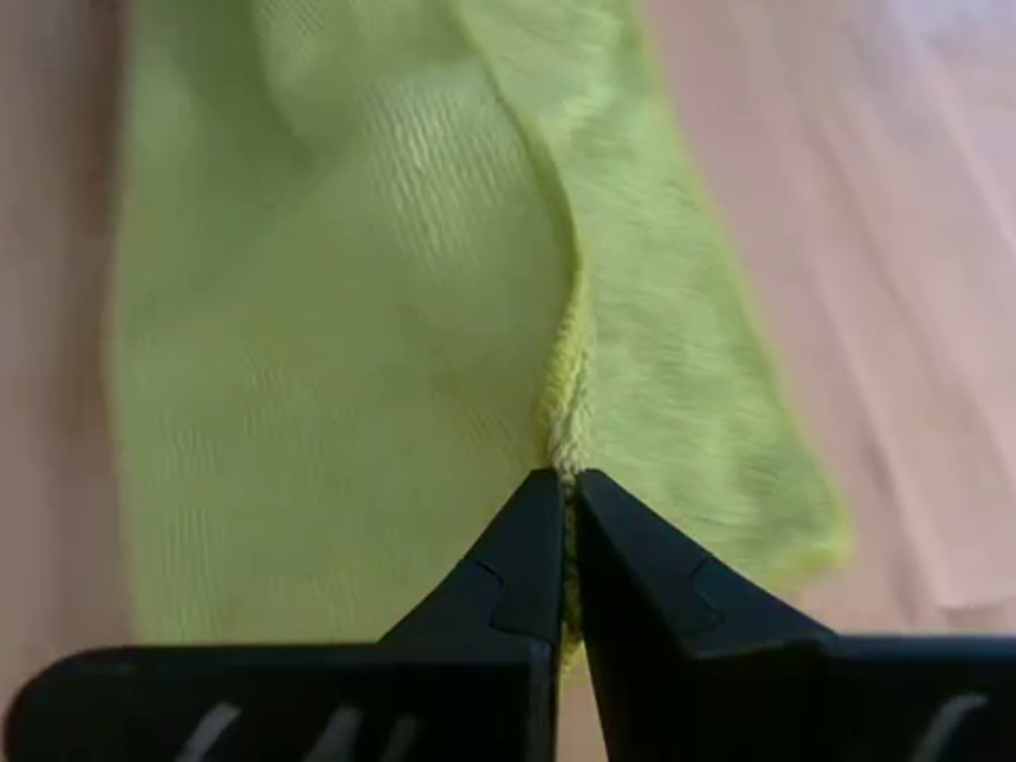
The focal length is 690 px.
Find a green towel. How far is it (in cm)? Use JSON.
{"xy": [318, 403], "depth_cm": 17.1}
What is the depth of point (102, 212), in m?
0.19
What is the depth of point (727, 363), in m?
0.21
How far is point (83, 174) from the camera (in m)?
0.19
